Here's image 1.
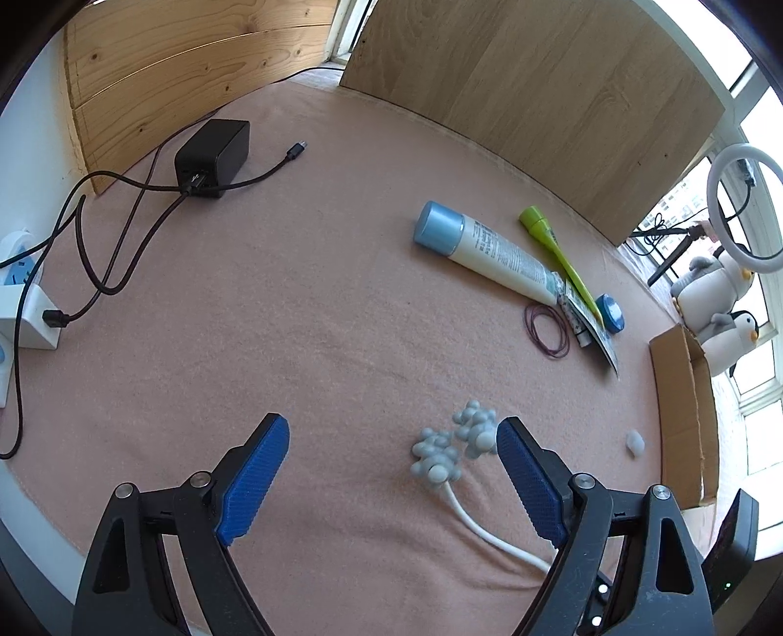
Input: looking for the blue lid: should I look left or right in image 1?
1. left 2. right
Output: 2. right
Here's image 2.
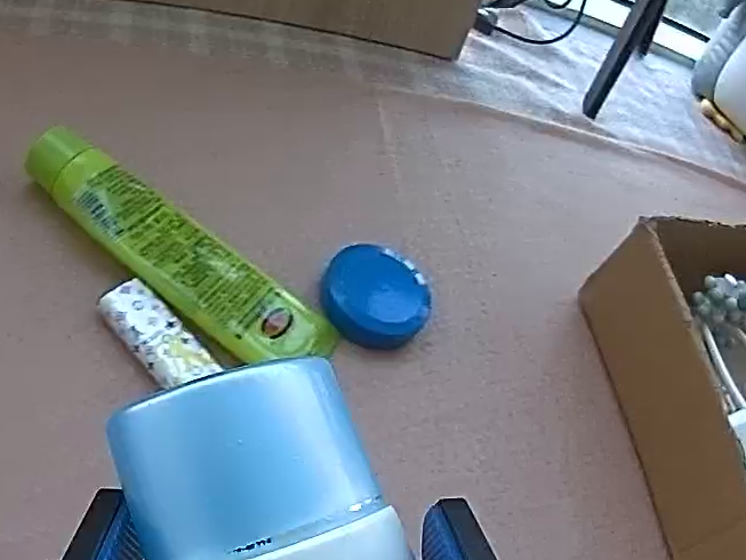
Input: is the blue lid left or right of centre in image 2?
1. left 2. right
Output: 1. left
